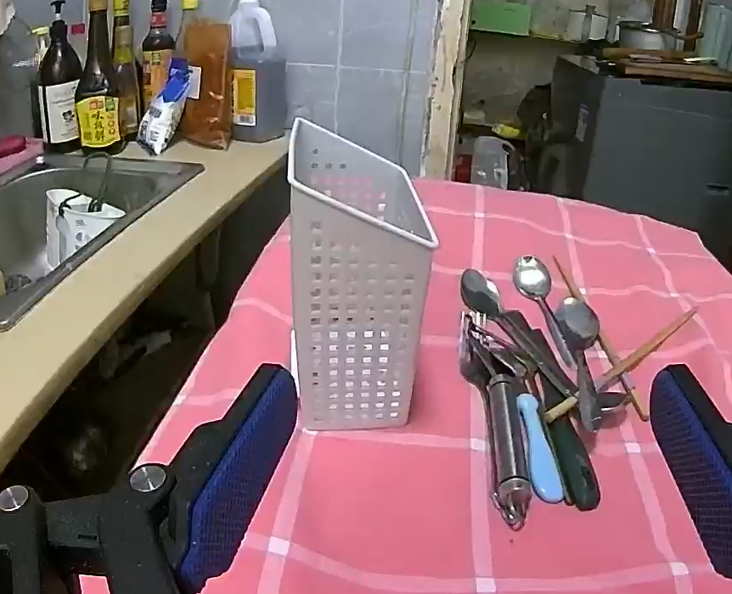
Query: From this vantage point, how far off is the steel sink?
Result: I'd say 28.1 inches.
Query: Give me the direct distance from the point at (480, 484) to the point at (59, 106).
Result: About 32.5 inches.
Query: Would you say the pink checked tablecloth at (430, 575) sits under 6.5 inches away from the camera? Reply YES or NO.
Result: NO.
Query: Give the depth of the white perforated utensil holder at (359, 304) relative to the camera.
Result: Close to 10.6 inches.
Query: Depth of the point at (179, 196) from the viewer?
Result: I'd estimate 24.3 inches.
